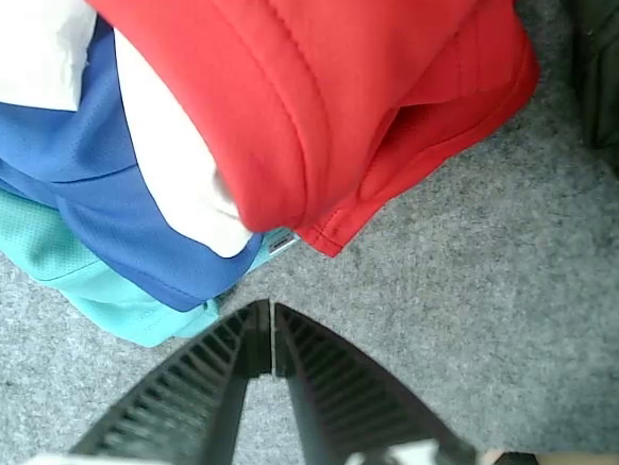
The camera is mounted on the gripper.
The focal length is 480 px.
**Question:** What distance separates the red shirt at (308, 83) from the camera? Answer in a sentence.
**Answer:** The range from the camera to the red shirt at (308, 83) is 10 cm.

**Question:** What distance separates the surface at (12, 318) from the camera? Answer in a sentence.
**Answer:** The range from the camera to the surface at (12, 318) is 27 cm.

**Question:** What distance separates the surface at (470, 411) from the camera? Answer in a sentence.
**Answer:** The range from the camera to the surface at (470, 411) is 24 cm.

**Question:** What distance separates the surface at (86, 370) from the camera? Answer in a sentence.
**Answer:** The range from the camera to the surface at (86, 370) is 27 cm.

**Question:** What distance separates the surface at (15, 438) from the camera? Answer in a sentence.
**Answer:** The range from the camera to the surface at (15, 438) is 29 cm.

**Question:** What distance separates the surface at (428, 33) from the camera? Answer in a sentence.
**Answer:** The range from the camera to the surface at (428, 33) is 11 cm.

